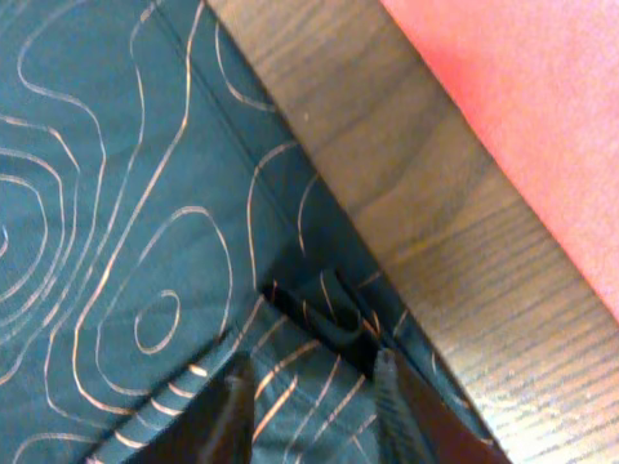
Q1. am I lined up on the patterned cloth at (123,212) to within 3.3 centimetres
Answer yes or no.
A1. No

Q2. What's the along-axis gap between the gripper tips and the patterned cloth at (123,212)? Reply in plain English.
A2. The along-axis distance from the fingertips to the patterned cloth at (123,212) works out to 80 millimetres.

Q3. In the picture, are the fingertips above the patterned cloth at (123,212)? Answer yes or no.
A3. No.

